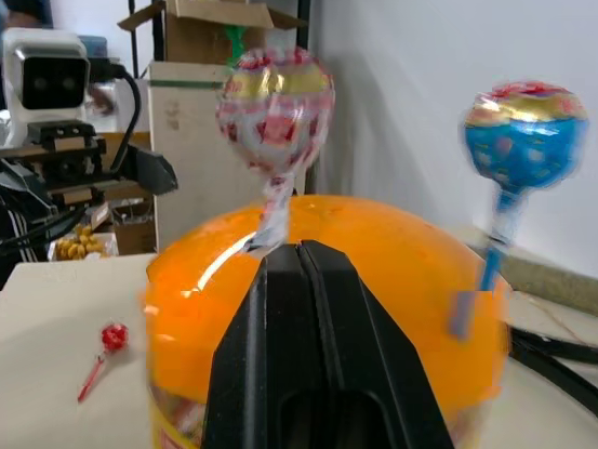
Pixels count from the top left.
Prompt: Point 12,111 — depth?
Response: 0.267 meters

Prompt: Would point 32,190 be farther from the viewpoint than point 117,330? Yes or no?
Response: no

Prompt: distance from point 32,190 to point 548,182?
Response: 0.242 meters

